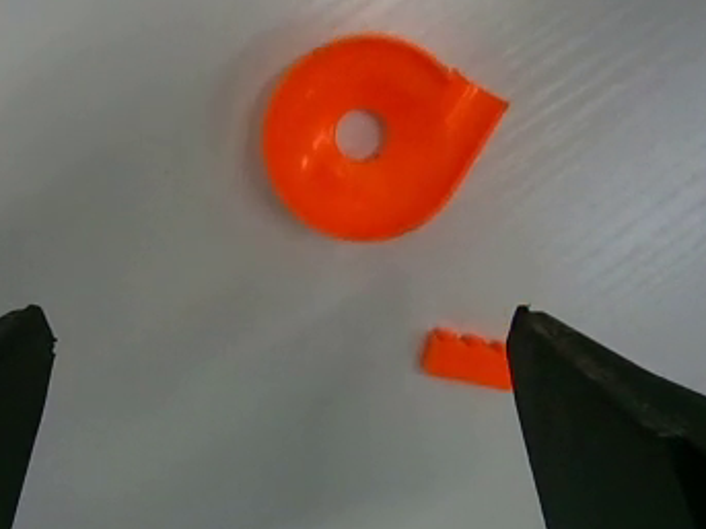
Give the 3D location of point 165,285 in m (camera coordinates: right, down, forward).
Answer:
(-0.048, 0.005, 0.205)

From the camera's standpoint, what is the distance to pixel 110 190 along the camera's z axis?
197 mm

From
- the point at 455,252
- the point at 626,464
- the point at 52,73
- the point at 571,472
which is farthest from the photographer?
the point at 455,252

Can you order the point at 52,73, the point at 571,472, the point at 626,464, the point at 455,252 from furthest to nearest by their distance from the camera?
the point at 455,252
the point at 52,73
the point at 571,472
the point at 626,464

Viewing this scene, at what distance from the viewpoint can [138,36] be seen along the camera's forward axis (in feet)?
0.617

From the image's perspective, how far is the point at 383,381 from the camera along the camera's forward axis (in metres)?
0.218

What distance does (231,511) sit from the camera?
0.224 m

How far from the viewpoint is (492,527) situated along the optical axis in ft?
0.765

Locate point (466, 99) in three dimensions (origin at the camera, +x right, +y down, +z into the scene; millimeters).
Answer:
(26, -38, 187)

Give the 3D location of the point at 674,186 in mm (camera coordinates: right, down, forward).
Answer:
(83, -20, 212)

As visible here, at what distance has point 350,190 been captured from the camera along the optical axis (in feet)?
0.630

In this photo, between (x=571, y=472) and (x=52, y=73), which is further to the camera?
(x=52, y=73)

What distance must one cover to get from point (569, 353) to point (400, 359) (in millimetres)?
99

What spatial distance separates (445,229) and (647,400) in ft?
0.368

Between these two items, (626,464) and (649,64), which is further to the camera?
(649,64)

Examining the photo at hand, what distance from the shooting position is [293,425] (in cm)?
21.9

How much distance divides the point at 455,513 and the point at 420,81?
122 mm

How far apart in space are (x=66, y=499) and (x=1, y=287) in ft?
0.202

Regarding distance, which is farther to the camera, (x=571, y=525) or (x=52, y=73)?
(x=52, y=73)

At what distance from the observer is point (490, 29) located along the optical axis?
0.196 meters

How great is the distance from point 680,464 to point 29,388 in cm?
10.5

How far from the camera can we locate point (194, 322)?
0.683ft

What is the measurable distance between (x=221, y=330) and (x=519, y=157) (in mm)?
88
